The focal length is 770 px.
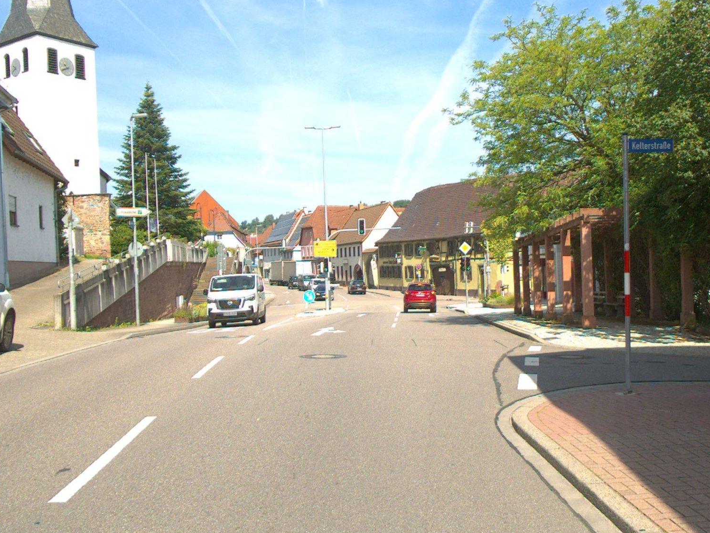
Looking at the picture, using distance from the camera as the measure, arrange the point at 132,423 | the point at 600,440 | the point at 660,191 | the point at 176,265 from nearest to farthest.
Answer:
the point at 600,440 → the point at 132,423 → the point at 660,191 → the point at 176,265

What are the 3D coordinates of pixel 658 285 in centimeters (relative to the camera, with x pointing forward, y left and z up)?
(2152, -868, -51)

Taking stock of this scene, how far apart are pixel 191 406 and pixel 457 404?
117 inches

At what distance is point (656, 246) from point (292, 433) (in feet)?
53.7

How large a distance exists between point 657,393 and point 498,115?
61.8ft

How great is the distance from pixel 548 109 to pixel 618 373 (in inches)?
520

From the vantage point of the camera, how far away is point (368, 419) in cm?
789

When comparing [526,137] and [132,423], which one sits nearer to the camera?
[132,423]

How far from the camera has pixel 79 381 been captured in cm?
1147

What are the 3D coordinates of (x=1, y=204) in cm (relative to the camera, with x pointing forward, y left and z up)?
(2936, 1326, 219)

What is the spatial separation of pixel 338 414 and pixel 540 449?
96.2 inches

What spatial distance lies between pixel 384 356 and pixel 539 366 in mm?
2798

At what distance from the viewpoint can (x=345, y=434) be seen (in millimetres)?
7057

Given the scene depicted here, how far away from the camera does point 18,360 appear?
15.0 meters

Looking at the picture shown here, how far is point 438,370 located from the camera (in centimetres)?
1165

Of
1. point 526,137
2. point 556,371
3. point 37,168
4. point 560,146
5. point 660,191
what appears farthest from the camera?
point 37,168

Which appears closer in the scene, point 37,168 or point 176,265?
point 37,168

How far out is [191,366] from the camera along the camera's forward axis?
12583mm

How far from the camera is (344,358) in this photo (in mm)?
13653

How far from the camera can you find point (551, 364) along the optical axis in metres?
12.3

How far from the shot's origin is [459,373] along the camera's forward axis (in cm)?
1127

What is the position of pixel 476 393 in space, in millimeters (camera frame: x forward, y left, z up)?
(9376, -1493, -1485)

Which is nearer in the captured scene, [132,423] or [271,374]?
[132,423]
